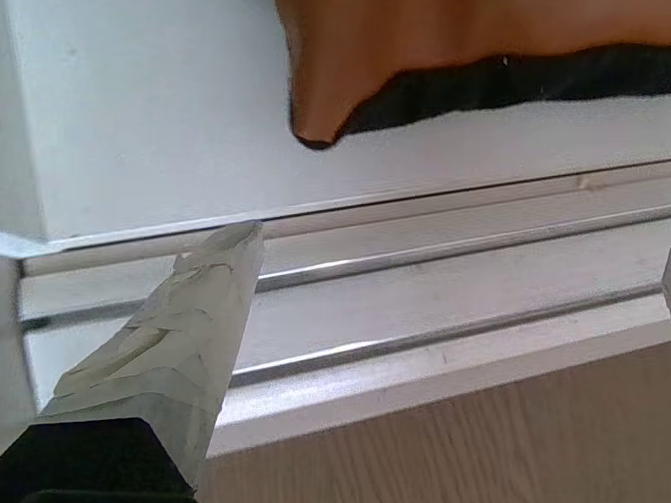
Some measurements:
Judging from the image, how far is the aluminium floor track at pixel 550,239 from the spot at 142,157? 0.201 m
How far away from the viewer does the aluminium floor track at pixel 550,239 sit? 0.278 m
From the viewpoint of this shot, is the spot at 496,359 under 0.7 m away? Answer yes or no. yes
